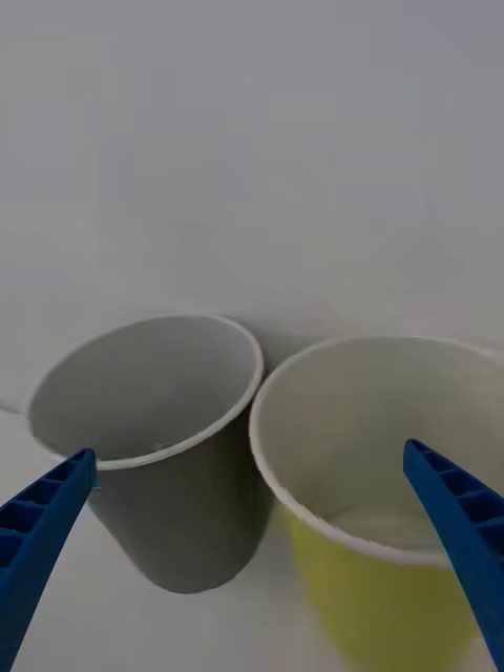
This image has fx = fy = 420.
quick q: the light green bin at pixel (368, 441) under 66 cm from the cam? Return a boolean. true
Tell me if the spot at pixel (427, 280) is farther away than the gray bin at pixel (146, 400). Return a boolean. false
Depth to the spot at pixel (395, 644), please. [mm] 291
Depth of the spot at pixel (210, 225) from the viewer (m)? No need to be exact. 0.38
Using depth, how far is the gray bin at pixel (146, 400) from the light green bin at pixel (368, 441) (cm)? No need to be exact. 24
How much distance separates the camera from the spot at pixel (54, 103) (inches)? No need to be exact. 15
